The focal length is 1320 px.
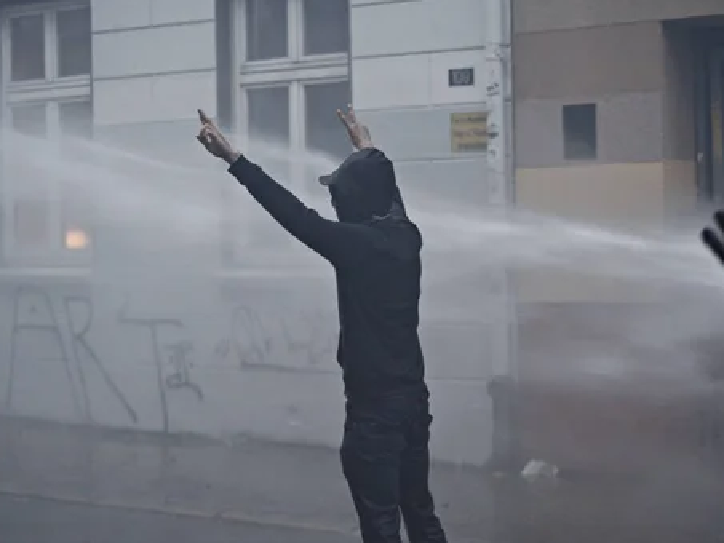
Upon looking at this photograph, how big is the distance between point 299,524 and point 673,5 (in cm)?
374

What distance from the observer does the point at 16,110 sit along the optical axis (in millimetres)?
10555

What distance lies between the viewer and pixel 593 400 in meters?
8.12

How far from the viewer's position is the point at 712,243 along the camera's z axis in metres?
2.78

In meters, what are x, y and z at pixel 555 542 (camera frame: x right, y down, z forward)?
(0.99, 1.38, 6.77)

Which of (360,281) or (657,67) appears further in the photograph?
(657,67)

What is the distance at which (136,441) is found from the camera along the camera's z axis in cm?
963

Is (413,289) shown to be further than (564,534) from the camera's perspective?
No

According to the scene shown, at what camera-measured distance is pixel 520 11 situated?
8297mm

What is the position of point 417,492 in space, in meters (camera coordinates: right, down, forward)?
(0.21, 0.84, 5.01)

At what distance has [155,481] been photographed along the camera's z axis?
27.6 ft

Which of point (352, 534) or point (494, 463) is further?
point (494, 463)

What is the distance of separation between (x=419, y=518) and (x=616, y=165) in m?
3.68

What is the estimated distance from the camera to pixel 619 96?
26.4 feet

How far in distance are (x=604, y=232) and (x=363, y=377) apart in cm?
367

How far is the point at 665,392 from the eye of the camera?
7.97 metres

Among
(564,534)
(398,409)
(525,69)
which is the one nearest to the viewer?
(398,409)

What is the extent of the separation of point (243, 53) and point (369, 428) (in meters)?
5.35

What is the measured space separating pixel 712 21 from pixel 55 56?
512 cm

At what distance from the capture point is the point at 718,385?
25.9ft

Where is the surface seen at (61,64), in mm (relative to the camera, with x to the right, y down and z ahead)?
(-2346, -1616, 10327)

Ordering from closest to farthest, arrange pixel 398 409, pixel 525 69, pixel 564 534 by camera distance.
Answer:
pixel 398 409, pixel 564 534, pixel 525 69

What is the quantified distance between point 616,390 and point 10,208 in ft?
16.9
